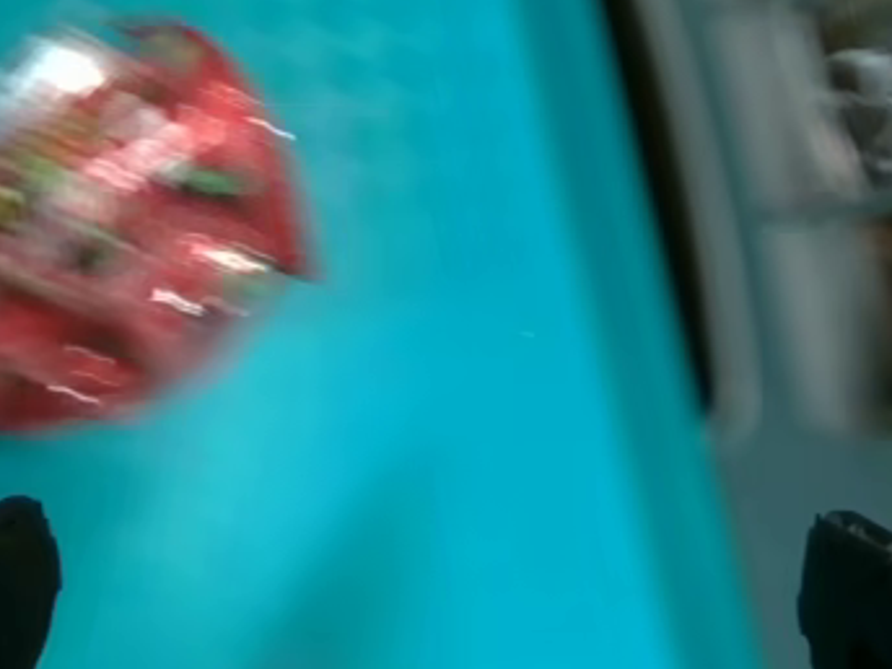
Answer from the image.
Q: Determine whether the wrapper near (16, 270) is positioned to the right of the gripper in the frame. Reply YES or NO.
A: NO.
Q: how far forward must the claw go to be level with the wrapper near (16, 270)
[meters] Tell me briefly.
A: Approx. 0.05 m.
